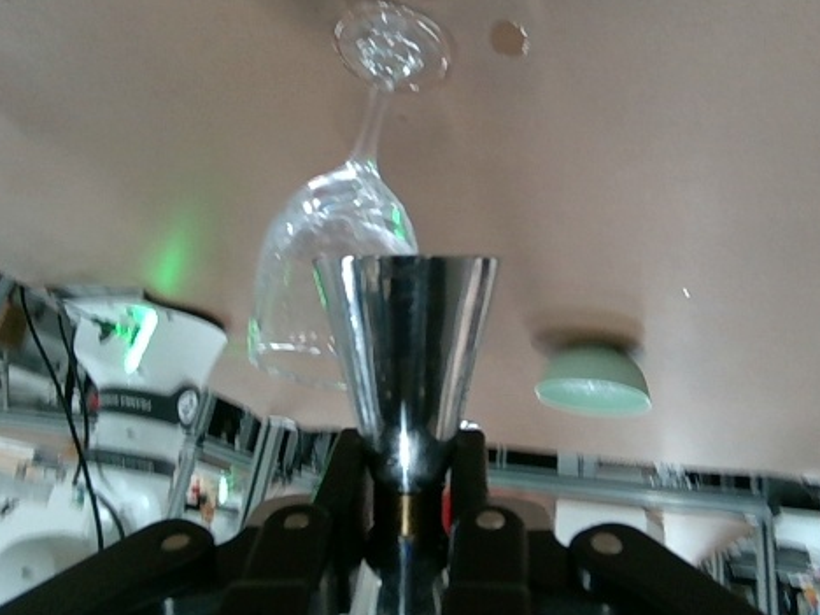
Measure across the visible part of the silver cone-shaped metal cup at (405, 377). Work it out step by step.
True size ≈ 4.8 cm
Endpoints: (405, 256), (405, 493)
Size in the image = 493 − 256 = 237 px
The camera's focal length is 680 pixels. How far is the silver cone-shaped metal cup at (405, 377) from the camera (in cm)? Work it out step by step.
Distance = focal length × true size ÷ size in the image = 680 × 4.8 ÷ 237 = 13.8 cm
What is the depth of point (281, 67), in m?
0.43
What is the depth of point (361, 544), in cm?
14.0
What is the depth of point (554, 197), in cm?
52.2
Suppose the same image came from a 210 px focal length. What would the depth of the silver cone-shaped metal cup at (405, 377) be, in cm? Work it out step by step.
Distance = focal length × true size ÷ size in the image = 210 × 4.8 ÷ 237 = 4.3 cm
